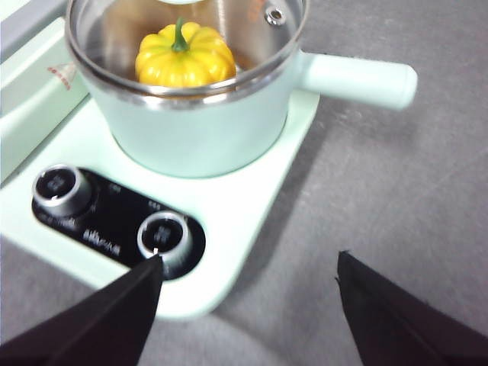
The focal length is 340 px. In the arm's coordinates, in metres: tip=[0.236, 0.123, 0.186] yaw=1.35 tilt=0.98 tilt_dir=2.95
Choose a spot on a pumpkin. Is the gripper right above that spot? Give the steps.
Pumpkin: at (184, 56)
Where the gripper would land: (259, 346)
Offset right in the picture ≈ -0.053 m
Offset up in the picture ≈ 0.182 m
Picture right, in the arm's axes = (cos(yaw), sin(yaw)) = (cos(1.35), sin(1.35)) = (0.219, 0.976)
Picture up, in the arm's axes = (-sin(yaw), cos(yaw)) = (-0.976, 0.219)
Move = offset right × picture right + offset up × picture up = -0.053 × (0.219, 0.976) + 0.182 × (-0.976, 0.219) = (-0.189, -0.012) m
Target = tip + move = (0.236, 0.123) + (-0.189, -0.012) = (0.047, 0.111) m
Distance to move = √((-0.189)² + (-0.012)²) = 0.189 m
Lined up (within 0.02 m)? 0.189 ≥ 0.02, so no
